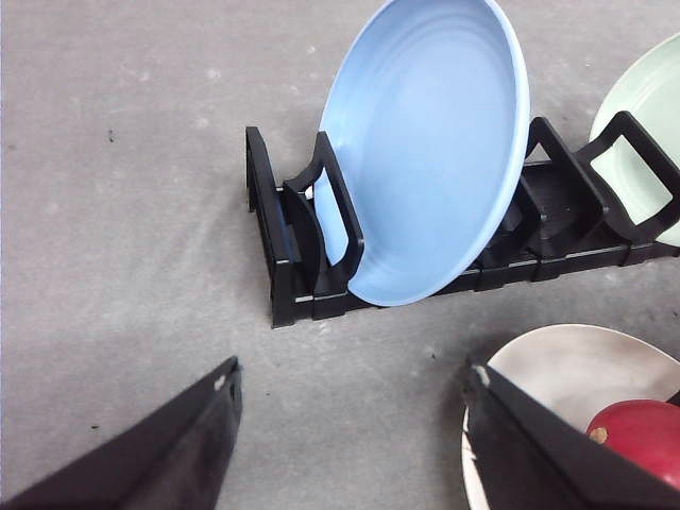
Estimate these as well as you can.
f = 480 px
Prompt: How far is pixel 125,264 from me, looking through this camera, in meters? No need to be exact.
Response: ~0.35 meters.

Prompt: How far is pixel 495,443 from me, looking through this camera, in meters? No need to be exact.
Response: ~0.10 meters.

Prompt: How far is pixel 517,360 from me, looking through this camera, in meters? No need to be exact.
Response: ~0.34 meters.

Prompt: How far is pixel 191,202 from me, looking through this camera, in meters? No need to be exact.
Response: ~0.39 meters.

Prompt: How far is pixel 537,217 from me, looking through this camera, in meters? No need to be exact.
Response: ~0.34 meters.

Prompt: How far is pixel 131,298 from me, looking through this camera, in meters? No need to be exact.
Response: ~0.34 meters.

